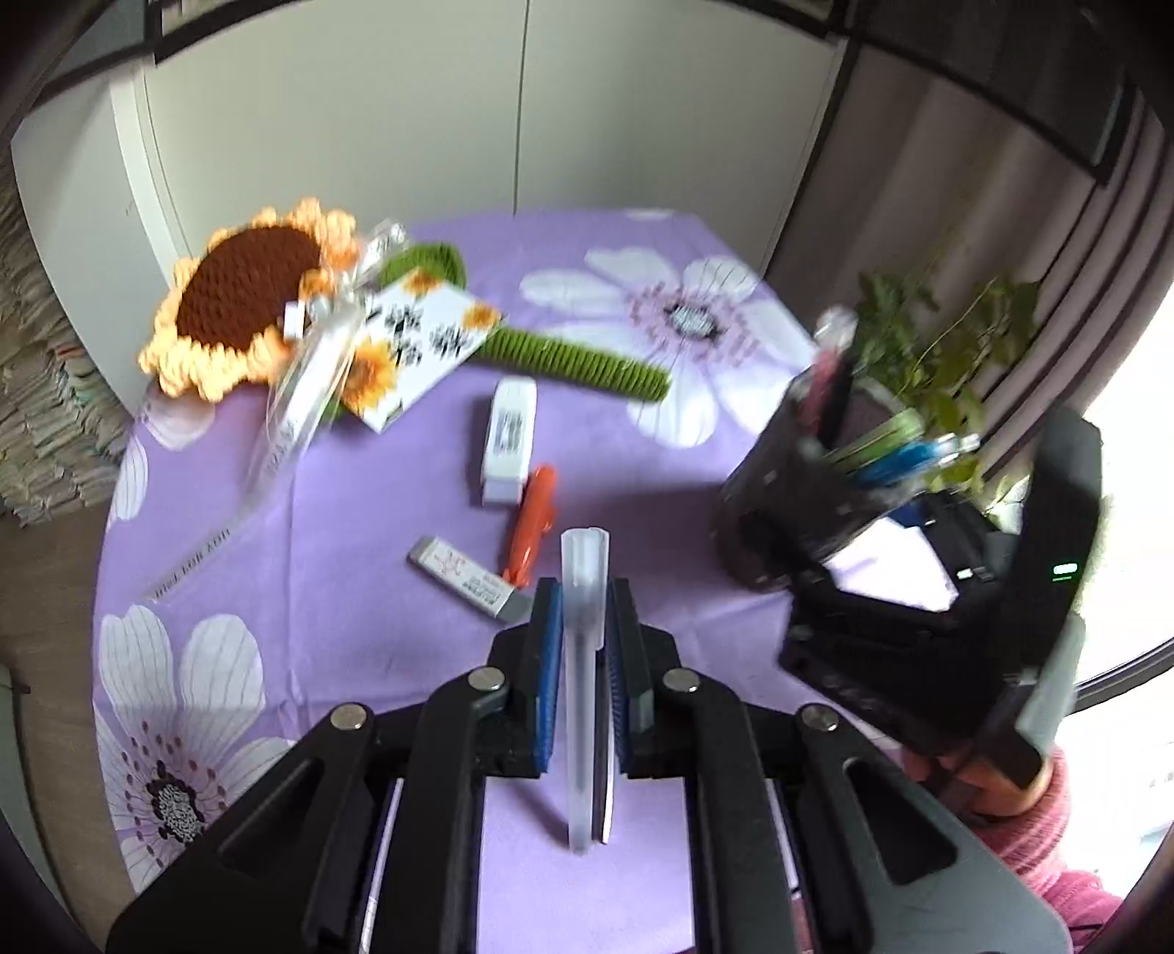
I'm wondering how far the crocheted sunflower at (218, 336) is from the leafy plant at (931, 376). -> 31.7 inches.
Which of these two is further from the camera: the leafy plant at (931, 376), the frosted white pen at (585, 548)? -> The leafy plant.
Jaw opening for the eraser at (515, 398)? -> 1.0 inches.
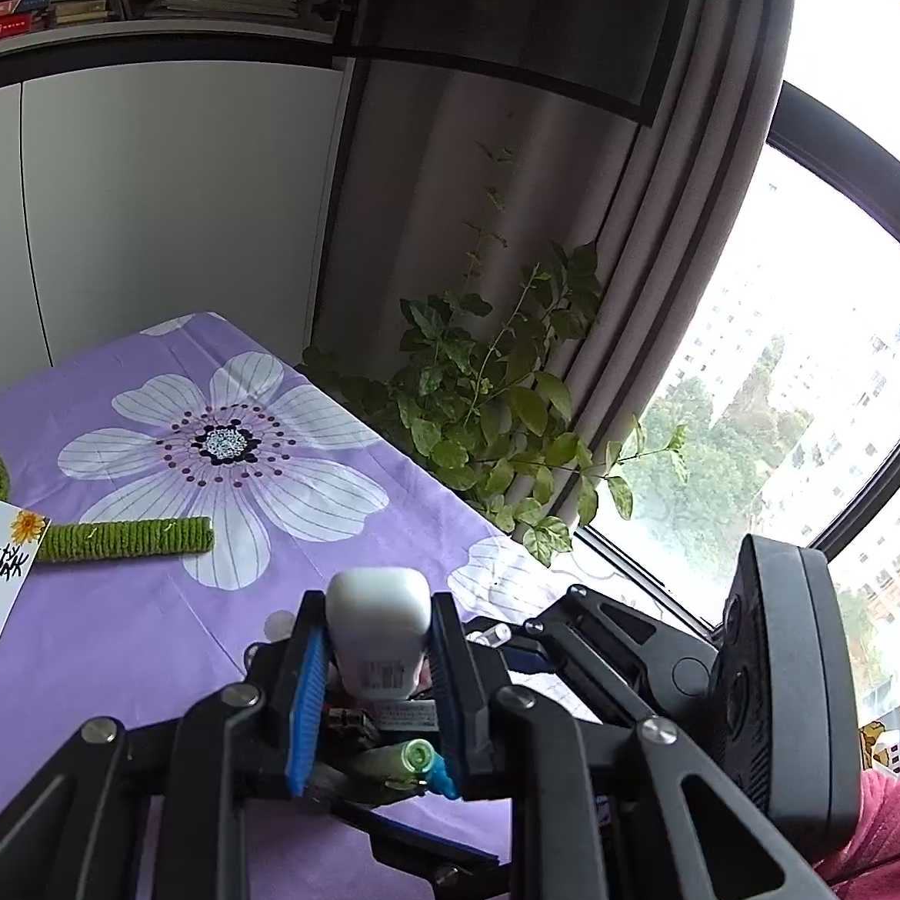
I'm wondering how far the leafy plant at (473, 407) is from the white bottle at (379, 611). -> 22.0 inches.
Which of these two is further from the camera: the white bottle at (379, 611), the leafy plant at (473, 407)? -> The leafy plant.
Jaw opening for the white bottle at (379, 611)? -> 0.9 inches.
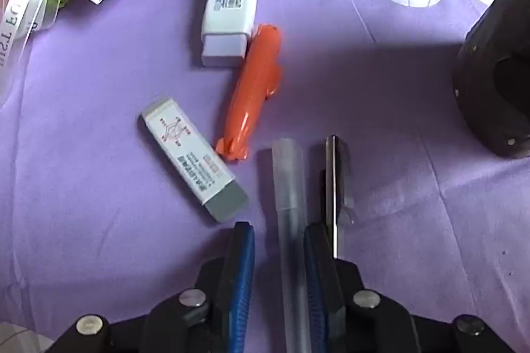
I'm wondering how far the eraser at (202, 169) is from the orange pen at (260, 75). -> 1.9 inches.
